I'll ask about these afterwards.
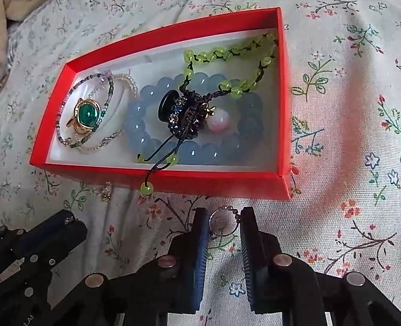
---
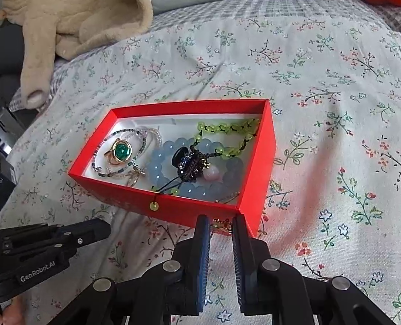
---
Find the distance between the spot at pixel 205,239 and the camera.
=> 3.8 inches
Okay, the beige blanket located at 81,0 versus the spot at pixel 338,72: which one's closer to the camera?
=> the spot at pixel 338,72
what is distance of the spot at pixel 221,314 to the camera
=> 5.4 inches
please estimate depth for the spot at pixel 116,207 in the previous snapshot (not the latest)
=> 7.3 inches
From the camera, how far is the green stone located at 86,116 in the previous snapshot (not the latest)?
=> 6.3 inches
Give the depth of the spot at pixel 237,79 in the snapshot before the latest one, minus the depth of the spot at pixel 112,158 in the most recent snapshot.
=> -4.0 inches
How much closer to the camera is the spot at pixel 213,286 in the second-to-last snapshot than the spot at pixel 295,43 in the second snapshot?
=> 8.0 inches
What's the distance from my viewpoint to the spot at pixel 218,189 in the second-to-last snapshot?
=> 4.8 inches
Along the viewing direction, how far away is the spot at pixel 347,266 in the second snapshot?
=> 5.0 inches
